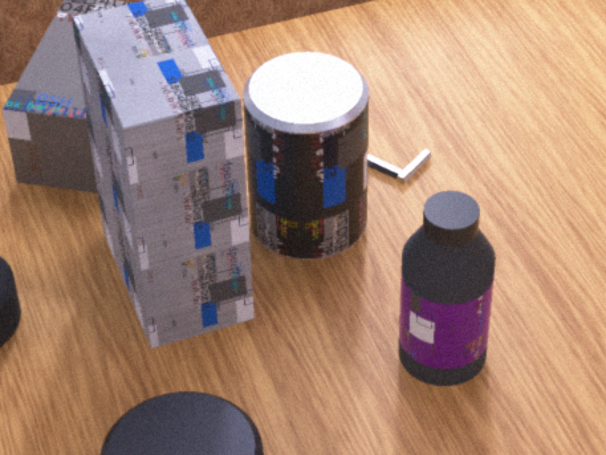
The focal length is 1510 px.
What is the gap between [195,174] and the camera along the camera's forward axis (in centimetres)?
80.8

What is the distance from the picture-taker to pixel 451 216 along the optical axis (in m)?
0.797

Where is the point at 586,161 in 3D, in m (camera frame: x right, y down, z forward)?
(0.188, -0.044, 0.999)

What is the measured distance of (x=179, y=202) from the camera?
0.817m

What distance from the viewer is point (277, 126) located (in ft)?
2.834

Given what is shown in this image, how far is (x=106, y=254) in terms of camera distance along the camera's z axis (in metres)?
0.944

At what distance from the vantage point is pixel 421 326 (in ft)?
2.737

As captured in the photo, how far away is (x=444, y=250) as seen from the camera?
31.57 inches

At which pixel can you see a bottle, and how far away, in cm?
(446, 292), 80.8 cm

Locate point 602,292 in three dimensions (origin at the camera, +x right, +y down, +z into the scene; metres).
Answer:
(0.181, 0.039, 0.912)

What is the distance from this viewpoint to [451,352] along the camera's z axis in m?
0.841

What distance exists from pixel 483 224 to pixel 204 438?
258 millimetres

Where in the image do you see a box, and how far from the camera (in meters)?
(167, 166), 0.797 meters
